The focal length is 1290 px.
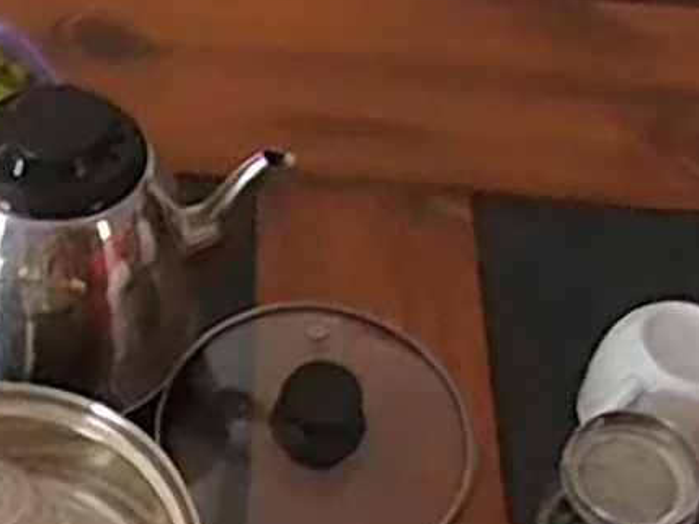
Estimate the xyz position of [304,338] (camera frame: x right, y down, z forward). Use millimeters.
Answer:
(-23, 39, 657)

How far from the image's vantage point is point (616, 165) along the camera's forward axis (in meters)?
0.78

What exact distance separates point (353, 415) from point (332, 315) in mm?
70

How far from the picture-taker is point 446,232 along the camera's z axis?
2.419ft

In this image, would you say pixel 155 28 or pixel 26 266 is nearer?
pixel 26 266

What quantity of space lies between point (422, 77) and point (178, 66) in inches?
5.98

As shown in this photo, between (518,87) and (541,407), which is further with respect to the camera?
(518,87)

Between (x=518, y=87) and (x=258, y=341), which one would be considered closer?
(x=258, y=341)

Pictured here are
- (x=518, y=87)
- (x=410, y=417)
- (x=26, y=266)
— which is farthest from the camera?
(x=518, y=87)

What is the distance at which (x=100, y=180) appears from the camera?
549 mm

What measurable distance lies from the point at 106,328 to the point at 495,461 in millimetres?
201

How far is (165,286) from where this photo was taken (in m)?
0.60

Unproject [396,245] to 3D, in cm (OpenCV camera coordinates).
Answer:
(2.6, -0.9, 71.2)

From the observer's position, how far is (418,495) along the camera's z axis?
614mm

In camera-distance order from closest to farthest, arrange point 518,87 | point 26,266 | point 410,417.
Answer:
point 26,266, point 410,417, point 518,87

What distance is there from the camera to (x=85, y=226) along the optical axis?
0.56 metres

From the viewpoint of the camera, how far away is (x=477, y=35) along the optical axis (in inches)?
33.36

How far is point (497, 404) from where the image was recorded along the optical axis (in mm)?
660

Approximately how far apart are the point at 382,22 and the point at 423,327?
9.59 inches

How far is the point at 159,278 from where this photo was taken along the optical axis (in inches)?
23.32

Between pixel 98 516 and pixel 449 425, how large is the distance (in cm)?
18.5

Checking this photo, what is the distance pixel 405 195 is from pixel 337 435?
184 mm

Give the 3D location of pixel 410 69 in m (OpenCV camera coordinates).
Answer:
(0.038, -0.121, 0.804)
